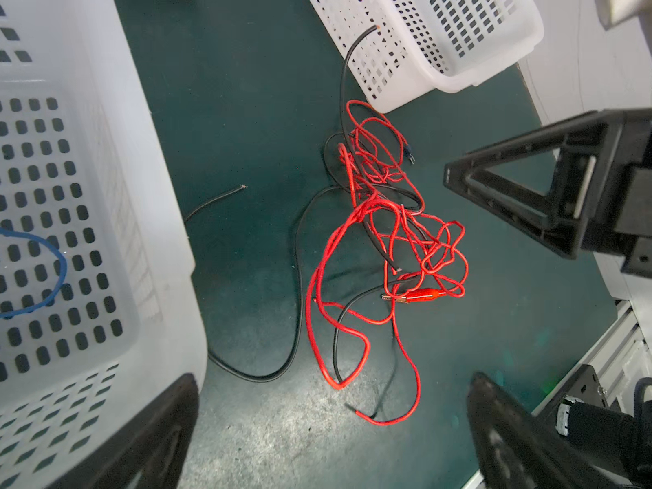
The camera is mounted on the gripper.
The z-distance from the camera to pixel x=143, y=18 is 9.3 inches.
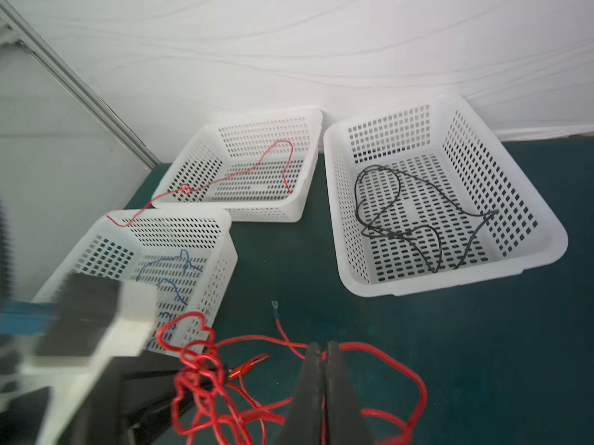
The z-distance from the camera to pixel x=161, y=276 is 22.6 inches.
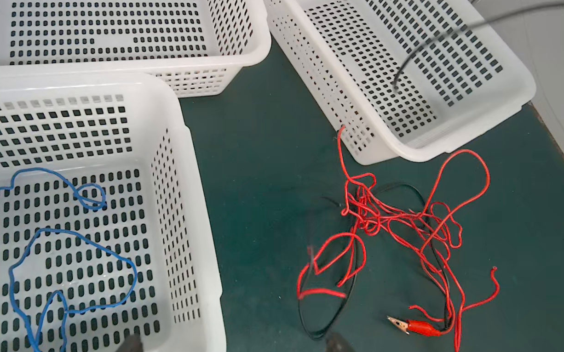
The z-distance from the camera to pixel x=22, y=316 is 9.7 inches.
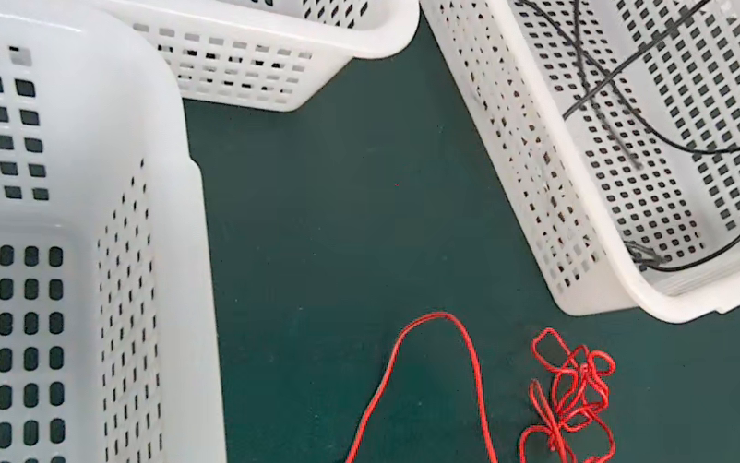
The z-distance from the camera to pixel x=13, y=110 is 11.4 inches.
